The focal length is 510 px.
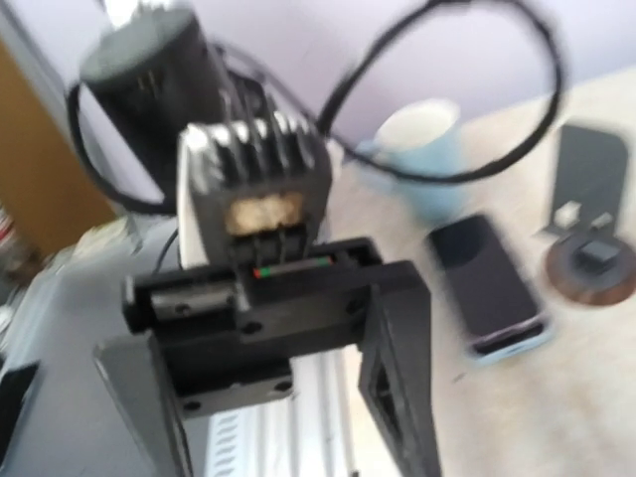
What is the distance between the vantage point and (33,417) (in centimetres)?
55.1

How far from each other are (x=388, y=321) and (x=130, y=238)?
68.9 centimetres

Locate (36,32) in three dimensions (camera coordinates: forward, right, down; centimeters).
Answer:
(59.8, -36.9, -27.5)

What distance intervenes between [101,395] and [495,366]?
1.388ft

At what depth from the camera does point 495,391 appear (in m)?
0.379

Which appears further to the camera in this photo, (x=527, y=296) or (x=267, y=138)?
(x=527, y=296)

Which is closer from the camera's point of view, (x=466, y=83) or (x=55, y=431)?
(x=55, y=431)

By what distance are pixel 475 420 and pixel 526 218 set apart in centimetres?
23.1

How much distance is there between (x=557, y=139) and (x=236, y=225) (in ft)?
1.095

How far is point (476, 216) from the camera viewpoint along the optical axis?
1.663ft

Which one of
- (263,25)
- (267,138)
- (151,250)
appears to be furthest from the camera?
(151,250)

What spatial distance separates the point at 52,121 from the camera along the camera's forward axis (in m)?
1.261

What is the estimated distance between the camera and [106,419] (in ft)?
1.665

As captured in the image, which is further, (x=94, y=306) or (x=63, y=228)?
(x=63, y=228)

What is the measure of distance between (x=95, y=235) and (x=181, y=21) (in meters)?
0.723

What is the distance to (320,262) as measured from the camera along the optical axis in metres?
0.186

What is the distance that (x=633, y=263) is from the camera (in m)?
0.398

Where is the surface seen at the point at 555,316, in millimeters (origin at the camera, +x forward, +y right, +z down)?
(406, 207, 67)

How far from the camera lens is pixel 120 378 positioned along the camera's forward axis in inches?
6.01

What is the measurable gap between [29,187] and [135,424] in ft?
4.862

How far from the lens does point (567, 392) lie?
0.353m

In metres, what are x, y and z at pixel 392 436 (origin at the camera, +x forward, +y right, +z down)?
(0.184, 0.030, 0.075)

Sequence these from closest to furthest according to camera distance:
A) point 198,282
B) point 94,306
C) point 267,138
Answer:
point 267,138 < point 198,282 < point 94,306
